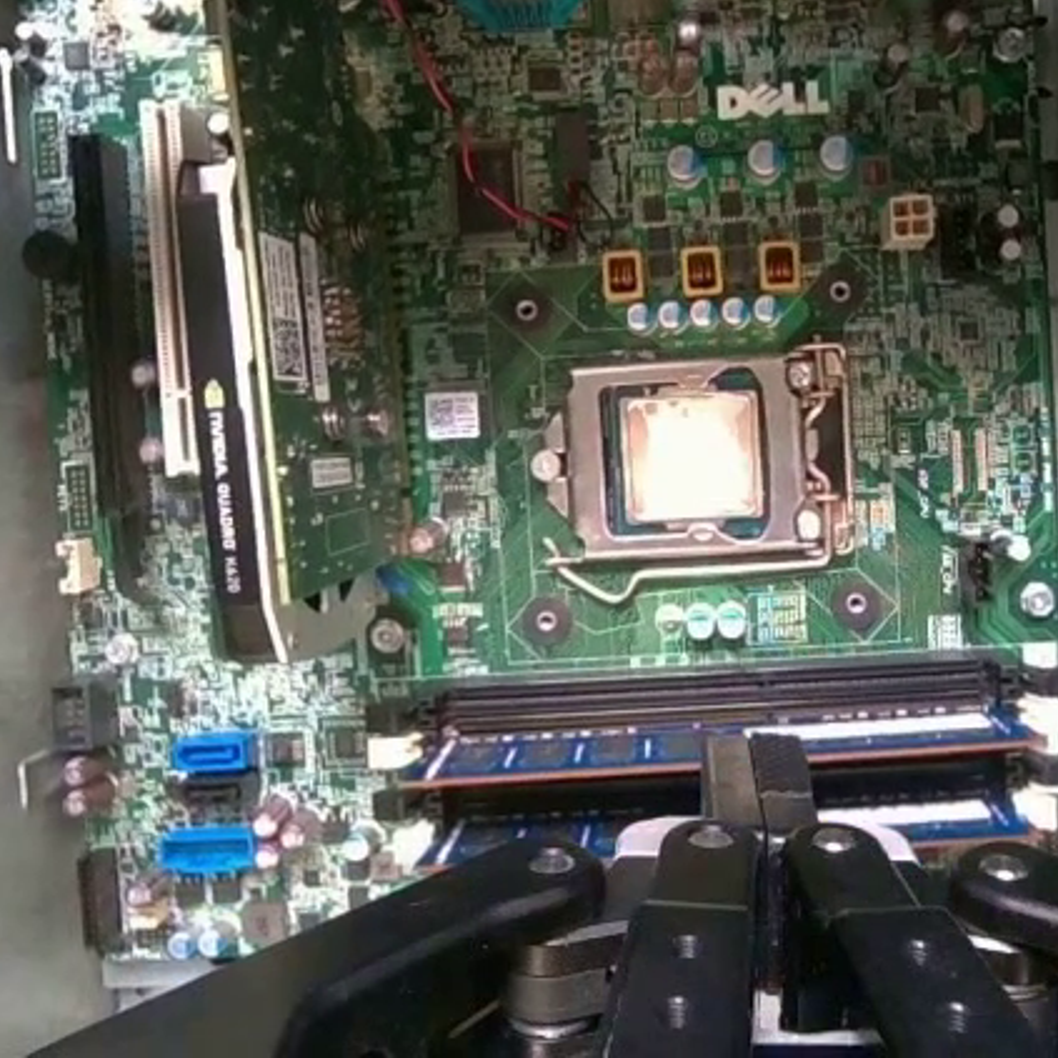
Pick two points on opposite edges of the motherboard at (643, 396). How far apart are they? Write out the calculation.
Real span ≈ 24.3 cm
Opposite edges: (51, 416), (1048, 384)
Span in the image = √((1048 − 51)² + (416 − 384)²) = 998 px
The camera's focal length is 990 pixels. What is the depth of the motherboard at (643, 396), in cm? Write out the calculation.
Depth = focal length × real span / span in the image = 990 × 24.3 / 998 = 24.1 cm
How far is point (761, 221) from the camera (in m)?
0.236
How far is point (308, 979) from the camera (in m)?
0.087
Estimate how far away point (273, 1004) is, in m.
0.082
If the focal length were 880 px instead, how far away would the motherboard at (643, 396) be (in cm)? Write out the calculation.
Depth = focal length × real span / span in the image = 880 × 24.3 / 998 = 21.4 cm
